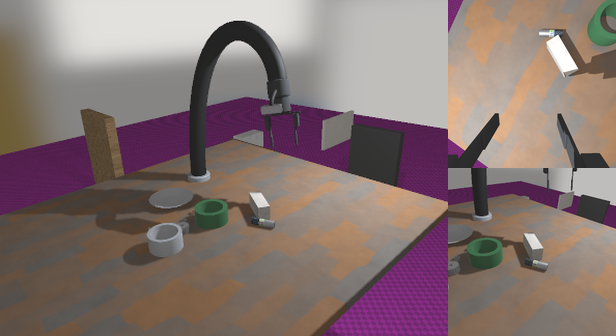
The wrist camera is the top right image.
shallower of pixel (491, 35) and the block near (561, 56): the block near (561, 56)
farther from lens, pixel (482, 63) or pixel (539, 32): pixel (482, 63)
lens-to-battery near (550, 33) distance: 276 millimeters
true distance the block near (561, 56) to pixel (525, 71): 126 millimeters
